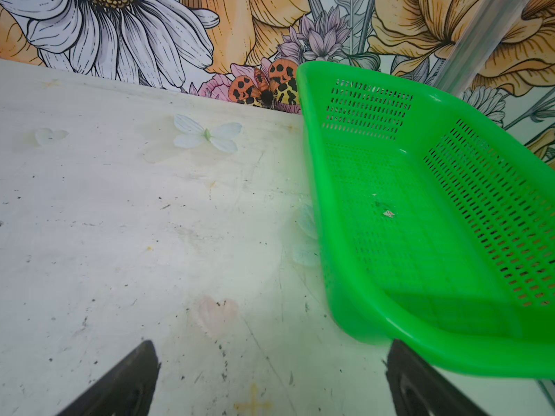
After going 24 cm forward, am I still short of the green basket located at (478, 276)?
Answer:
No
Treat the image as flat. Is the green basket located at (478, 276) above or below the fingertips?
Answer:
Above
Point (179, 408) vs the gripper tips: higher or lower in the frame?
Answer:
Lower
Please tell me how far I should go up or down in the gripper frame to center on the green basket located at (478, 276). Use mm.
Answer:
81 mm down
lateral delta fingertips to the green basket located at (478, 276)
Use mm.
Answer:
232 mm right
